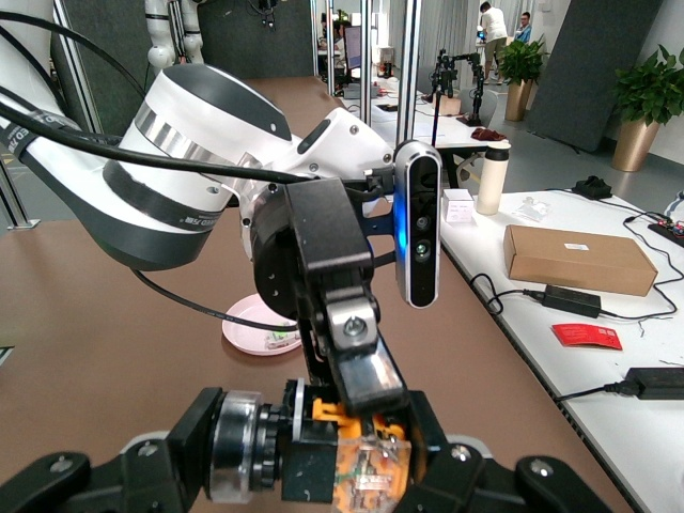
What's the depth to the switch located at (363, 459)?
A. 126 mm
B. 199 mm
A
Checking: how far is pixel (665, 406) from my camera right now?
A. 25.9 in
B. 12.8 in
A
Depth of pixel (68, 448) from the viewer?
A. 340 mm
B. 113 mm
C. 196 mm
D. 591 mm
D
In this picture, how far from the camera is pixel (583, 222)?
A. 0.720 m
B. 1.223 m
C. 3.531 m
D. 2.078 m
B
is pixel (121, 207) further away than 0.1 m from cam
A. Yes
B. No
A
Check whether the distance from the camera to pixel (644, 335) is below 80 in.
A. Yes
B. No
A
